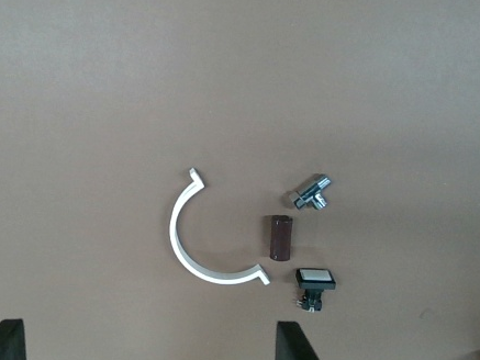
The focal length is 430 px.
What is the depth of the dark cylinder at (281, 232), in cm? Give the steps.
True span ≈ 6.5 cm
Edges: (280, 260), (282, 215)
Span in pixels = √((282 − 280)² + (260 − 215)²) = 45 px
Distance from the camera = focal length × true span ÷ span in pixels = 430 × 6.5 ÷ 45 = 62.1 cm
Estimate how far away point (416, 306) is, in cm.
63.5
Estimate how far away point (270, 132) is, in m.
0.590
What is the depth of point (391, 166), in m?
0.590
